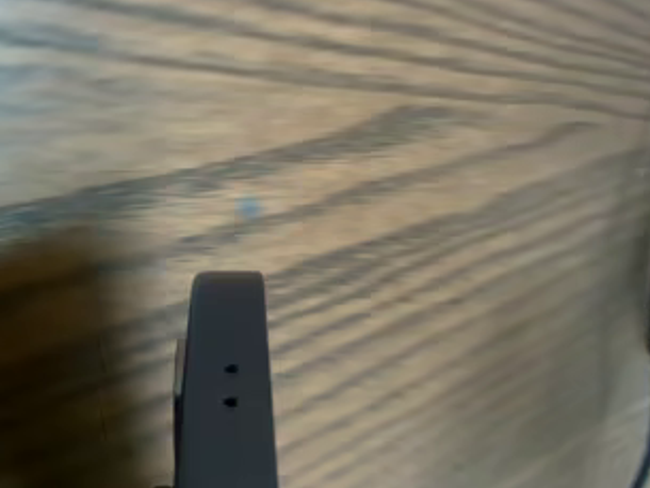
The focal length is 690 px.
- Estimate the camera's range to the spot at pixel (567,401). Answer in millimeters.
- 261 millimeters.
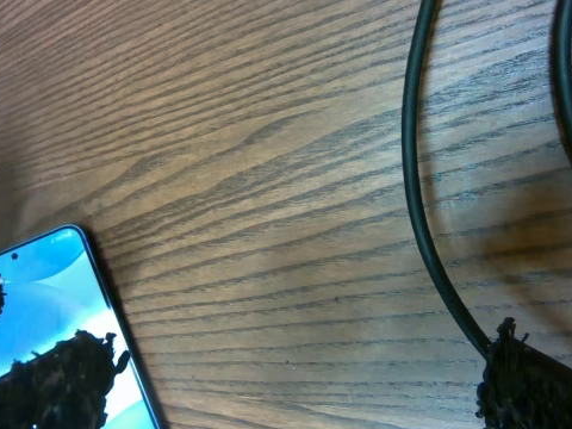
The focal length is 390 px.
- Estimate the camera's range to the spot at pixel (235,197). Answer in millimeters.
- 169 millimeters.
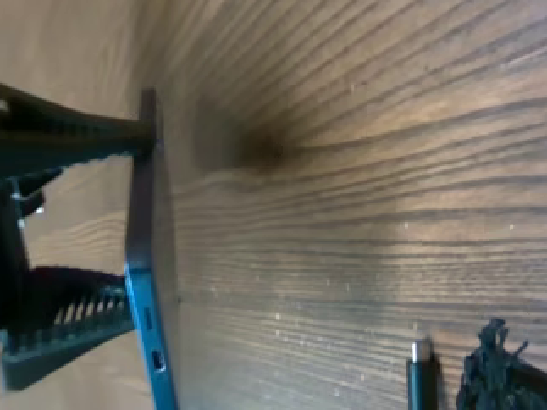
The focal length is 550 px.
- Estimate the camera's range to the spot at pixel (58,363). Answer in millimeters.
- 224 millimeters.
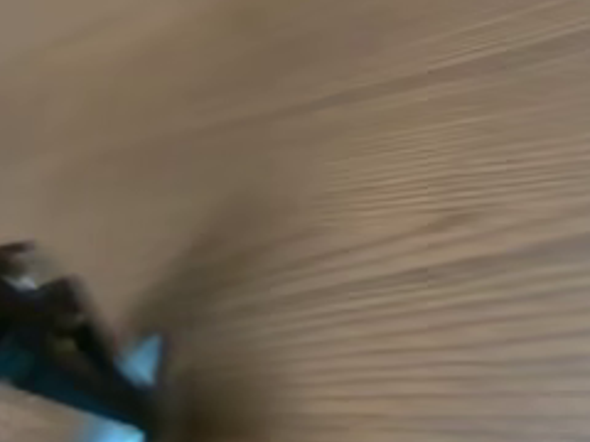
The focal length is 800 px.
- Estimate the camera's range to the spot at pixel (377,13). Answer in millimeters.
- 496 millimeters.
